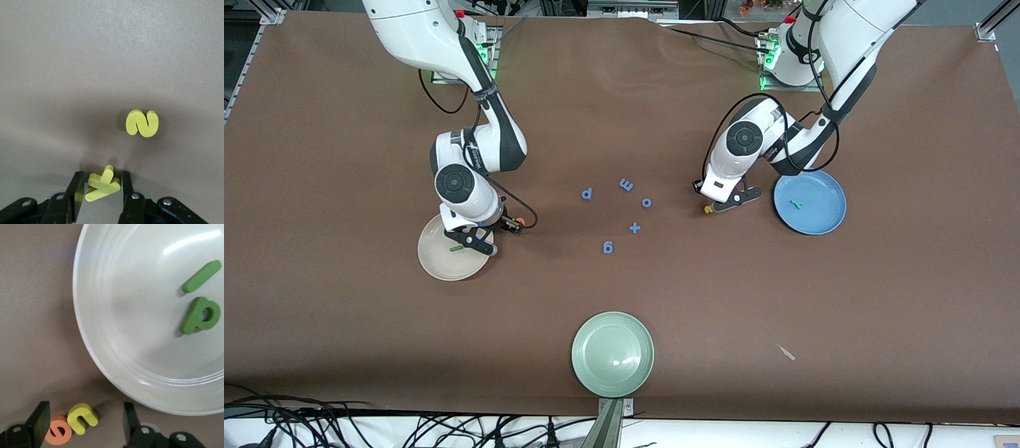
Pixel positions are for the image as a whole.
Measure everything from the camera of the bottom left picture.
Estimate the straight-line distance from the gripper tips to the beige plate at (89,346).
I'd put it at 2.6 in.
